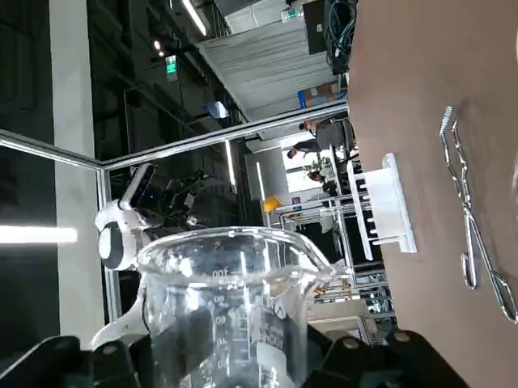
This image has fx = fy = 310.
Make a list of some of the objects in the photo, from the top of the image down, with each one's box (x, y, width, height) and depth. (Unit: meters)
metal crucible tongs: [439, 106, 79, 217]; 0.326 m
white plastic test tube rack: [347, 154, 70, 106]; 0.676 m

